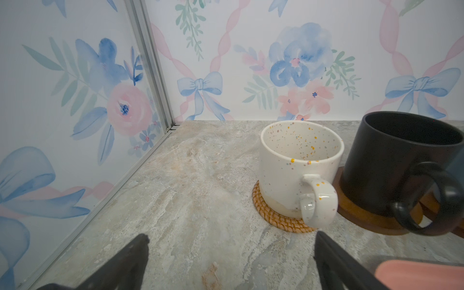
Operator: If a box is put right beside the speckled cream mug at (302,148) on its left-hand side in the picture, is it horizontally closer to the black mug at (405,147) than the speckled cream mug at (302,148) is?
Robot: No.
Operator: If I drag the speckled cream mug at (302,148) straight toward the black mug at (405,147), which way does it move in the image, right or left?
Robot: Right.
